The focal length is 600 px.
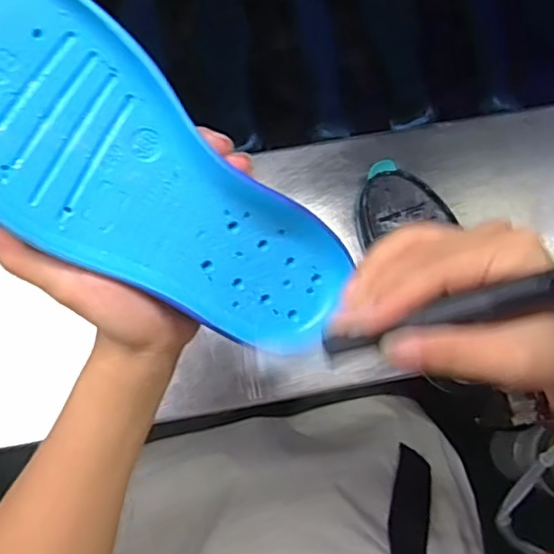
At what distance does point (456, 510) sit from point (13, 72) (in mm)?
476

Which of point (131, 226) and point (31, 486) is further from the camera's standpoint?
point (31, 486)

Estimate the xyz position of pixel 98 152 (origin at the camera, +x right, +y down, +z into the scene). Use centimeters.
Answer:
(-8.0, -5.5, 25.9)

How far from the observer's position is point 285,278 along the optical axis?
1.071 feet

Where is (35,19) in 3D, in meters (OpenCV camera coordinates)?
(-0.095, -0.100, 0.225)

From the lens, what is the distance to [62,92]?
0.795 ft

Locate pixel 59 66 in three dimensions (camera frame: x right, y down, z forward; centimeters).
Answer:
(-9.0, -8.6, 23.7)

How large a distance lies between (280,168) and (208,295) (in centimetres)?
32.5

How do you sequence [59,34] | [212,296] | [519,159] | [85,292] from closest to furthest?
[59,34] → [85,292] → [212,296] → [519,159]

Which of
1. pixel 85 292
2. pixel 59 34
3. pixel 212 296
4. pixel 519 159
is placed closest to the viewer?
pixel 59 34

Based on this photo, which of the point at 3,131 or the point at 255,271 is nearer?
the point at 3,131

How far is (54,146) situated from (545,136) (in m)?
0.545

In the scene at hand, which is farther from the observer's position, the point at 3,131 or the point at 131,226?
the point at 131,226

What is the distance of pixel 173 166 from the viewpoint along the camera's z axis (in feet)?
0.902

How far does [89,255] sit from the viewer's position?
0.868ft

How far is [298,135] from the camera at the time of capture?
0.705 metres

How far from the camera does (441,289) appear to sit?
25.6 cm

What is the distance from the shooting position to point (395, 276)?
258 mm

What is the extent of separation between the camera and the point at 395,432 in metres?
0.562

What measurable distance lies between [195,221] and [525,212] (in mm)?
435

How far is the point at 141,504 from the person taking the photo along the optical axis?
48.8cm

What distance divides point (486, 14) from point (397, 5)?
4.22 inches

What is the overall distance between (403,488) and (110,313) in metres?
0.335
